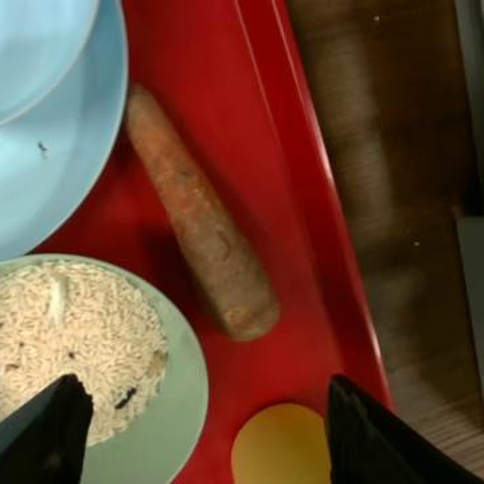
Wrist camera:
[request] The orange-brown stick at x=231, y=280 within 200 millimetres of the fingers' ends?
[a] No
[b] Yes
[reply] b
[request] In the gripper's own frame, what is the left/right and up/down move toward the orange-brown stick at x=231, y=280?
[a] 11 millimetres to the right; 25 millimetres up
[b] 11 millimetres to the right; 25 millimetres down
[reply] b
